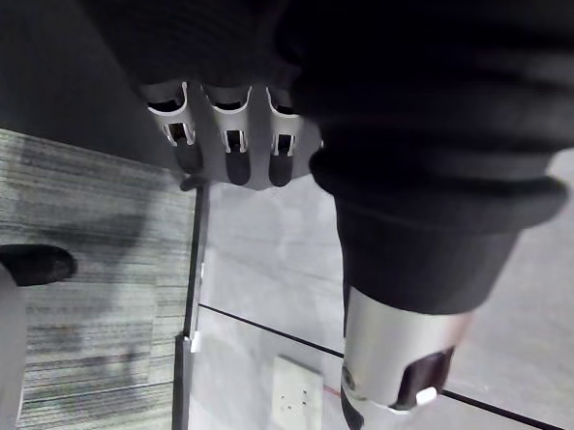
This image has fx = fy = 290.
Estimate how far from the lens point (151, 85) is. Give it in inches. 4 inches
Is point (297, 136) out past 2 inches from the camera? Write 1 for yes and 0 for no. 1
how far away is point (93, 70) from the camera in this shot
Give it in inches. 8 inches
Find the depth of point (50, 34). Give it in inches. 7 inches
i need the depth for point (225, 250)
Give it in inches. 23 inches
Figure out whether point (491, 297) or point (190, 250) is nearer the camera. Point (491, 297)
